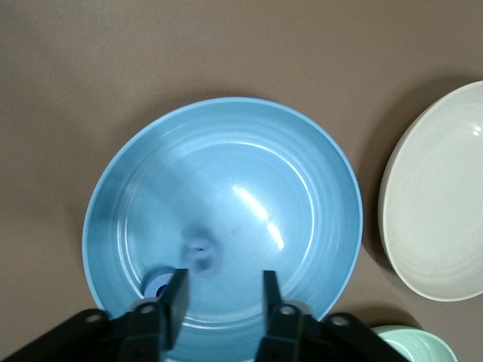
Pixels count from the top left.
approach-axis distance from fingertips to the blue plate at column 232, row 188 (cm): 6.0
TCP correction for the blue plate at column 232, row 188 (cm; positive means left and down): -0.1, -5.4
